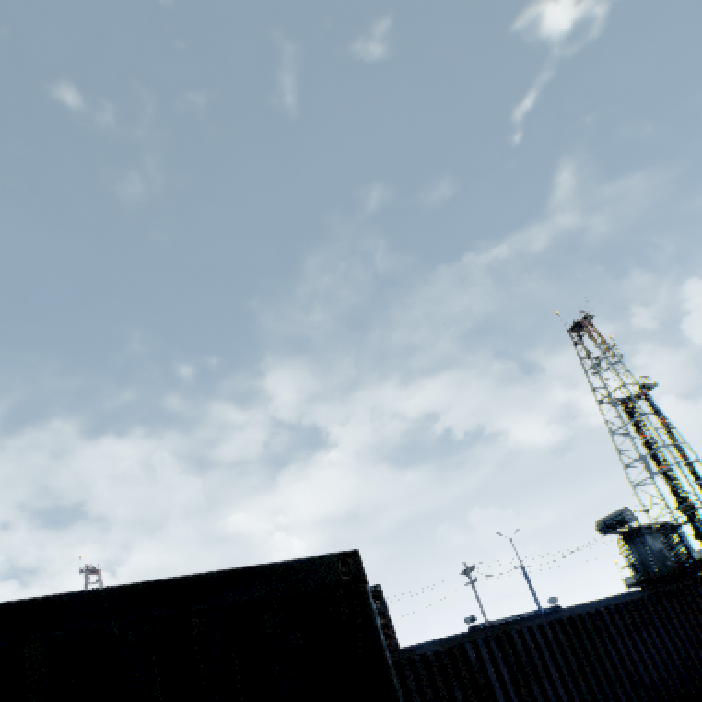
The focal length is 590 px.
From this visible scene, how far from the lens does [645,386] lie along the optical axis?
67332 mm

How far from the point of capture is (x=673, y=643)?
13.2m

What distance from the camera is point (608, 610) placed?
42.4 feet

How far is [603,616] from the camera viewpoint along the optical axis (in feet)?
41.8

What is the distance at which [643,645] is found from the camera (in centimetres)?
1276

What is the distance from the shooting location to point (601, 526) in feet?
95.8
